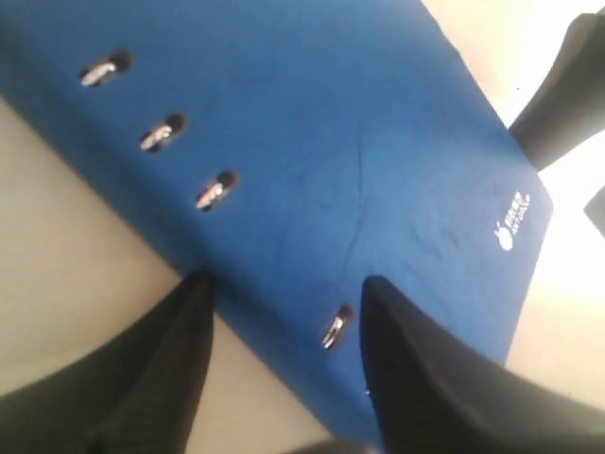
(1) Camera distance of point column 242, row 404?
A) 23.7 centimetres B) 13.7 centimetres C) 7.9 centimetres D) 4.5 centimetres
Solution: B
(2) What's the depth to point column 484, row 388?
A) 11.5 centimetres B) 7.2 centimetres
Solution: B
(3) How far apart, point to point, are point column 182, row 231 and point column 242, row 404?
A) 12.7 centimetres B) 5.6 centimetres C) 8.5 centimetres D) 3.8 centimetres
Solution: B
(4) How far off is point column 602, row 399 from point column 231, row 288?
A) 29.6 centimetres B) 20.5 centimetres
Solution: B
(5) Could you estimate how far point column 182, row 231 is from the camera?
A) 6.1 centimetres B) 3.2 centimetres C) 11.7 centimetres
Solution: C
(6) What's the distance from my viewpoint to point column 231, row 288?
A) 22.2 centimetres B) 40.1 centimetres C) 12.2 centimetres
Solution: C
